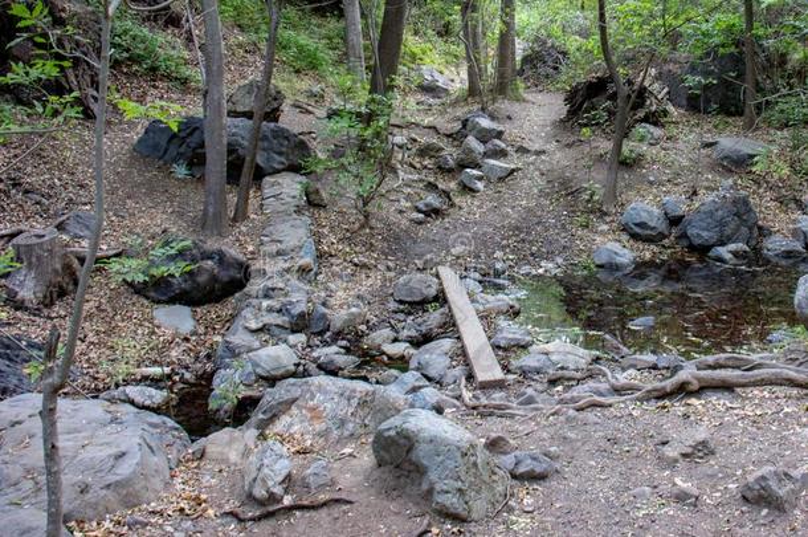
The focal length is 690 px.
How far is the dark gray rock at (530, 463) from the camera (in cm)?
420.7
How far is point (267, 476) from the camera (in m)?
4.22
